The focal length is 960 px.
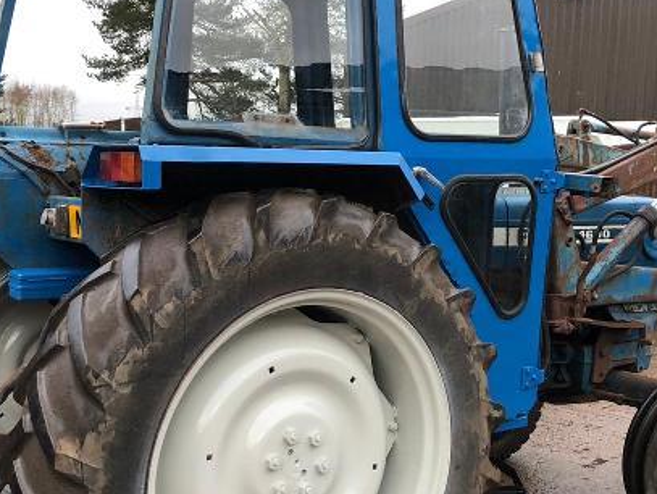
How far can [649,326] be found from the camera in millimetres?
4198

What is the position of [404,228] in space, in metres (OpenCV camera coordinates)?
(0.25, -0.06, 3.15)

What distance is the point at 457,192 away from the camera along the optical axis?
328 cm

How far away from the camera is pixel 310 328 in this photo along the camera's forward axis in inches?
108

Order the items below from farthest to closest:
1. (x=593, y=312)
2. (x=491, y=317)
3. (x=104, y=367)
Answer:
(x=593, y=312) > (x=491, y=317) > (x=104, y=367)

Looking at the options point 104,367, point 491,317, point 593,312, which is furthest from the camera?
point 593,312

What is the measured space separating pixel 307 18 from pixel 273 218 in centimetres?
86

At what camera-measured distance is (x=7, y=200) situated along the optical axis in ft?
10.8

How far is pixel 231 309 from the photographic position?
239 cm

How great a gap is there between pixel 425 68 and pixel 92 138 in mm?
1283

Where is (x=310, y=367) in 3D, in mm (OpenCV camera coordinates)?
(-48, 335, 2674)

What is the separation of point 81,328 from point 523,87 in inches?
74.7

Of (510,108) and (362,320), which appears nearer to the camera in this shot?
(362,320)

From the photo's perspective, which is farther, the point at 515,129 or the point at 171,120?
the point at 515,129

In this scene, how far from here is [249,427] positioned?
8.50ft

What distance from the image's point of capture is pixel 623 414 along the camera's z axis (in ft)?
20.4

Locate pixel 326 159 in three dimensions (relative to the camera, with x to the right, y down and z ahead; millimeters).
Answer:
(-3, -240, 2657)

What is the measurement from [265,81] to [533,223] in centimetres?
113

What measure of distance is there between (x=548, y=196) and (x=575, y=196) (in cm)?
39

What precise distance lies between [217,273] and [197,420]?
0.41 m

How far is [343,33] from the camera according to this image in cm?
307

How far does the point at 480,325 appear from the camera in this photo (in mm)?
3365

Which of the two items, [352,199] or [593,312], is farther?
[593,312]
